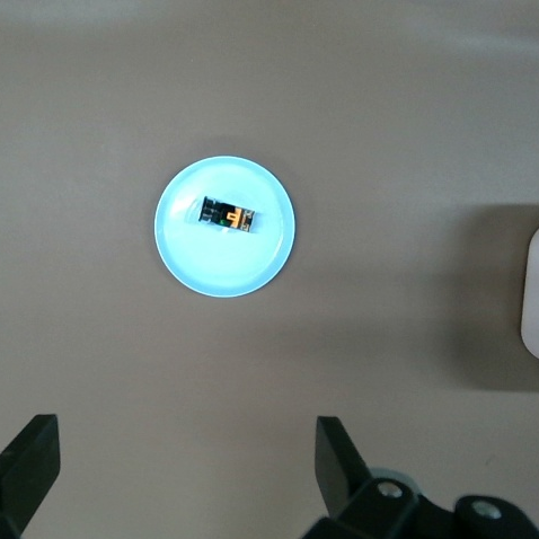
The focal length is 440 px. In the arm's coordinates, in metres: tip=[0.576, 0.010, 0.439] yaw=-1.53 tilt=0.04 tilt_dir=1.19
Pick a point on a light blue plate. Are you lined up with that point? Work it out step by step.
Light blue plate: at (222, 262)
Going straight down, the gripper lands at: (218, 296)
Gap right in the image ≈ 0.007 m
Gap up in the image ≈ 0.049 m
Image right, in the arm's axes = (cos(yaw), sin(yaw)) = (cos(-1.53), sin(-1.53)) = (0.041, -0.999)
Image up, in the arm's axes = (-sin(yaw), cos(yaw)) = (0.999, 0.041)
Move = gap right · image right + gap up · image up = 0.007 · (0.041, -0.999) + 0.049 · (0.999, 0.041) = (0.049, -0.005) m
Target = tip + move = (0.576, 0.010) + (0.049, -0.005) = (0.625, 0.005) m
Distance to move = √(0.049² + (-0.005)²) = 0.049 m
Lined up (within 0.02 m)? 0.049 ≥ 0.02, so no
